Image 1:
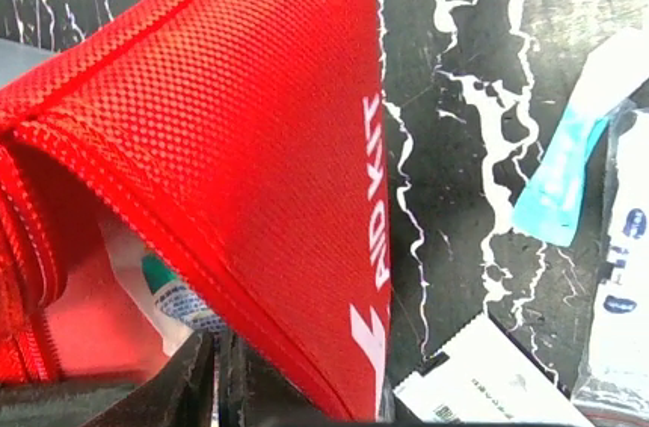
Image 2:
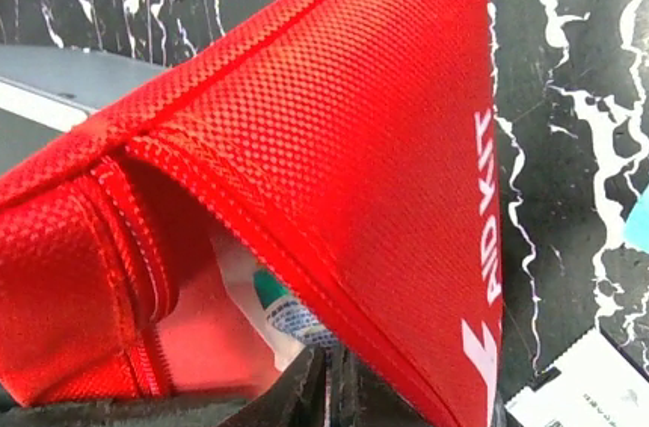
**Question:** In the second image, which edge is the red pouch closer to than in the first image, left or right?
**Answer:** right

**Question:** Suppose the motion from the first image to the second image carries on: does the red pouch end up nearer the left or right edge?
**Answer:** right

